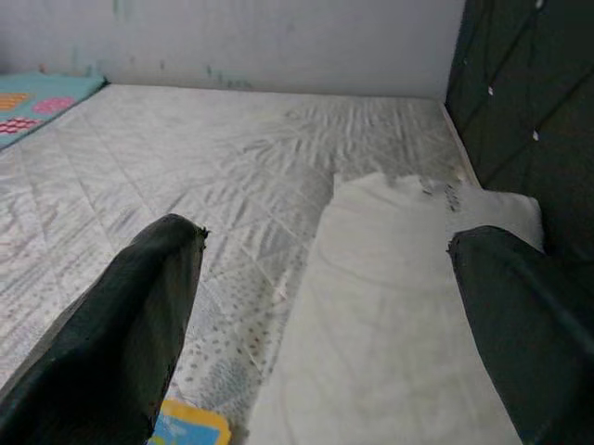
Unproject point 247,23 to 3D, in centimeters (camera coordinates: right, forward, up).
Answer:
(-16.4, 123.8, 64.3)

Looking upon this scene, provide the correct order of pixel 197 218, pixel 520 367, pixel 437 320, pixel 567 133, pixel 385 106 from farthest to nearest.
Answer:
pixel 385 106
pixel 197 218
pixel 567 133
pixel 437 320
pixel 520 367

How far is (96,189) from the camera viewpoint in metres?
0.825

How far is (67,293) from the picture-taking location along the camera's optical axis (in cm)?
58.2

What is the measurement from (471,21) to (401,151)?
39.9cm

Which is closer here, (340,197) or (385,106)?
(340,197)

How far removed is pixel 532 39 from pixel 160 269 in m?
0.769

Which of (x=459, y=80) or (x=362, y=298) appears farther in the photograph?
(x=459, y=80)

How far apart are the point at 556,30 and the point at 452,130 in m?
0.460

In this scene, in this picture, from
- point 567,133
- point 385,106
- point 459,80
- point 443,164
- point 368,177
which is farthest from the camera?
point 385,106

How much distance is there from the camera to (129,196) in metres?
0.801

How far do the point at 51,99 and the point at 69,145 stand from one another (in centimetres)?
38.7

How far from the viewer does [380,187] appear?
0.587 m

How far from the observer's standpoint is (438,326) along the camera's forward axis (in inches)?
13.23

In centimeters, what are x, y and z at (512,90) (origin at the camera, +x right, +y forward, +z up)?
(39.4, 69.3, 23.8)

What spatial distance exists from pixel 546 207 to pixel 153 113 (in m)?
1.071

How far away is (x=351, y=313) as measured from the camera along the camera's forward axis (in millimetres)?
371

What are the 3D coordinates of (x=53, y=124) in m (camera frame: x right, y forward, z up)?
(-0.725, 1.125, 0.284)

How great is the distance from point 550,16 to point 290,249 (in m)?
0.547

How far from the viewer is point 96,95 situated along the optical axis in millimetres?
1327

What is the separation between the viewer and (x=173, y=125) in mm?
1102

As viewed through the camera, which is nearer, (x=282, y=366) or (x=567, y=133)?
(x=282, y=366)

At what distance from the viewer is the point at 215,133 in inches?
41.50
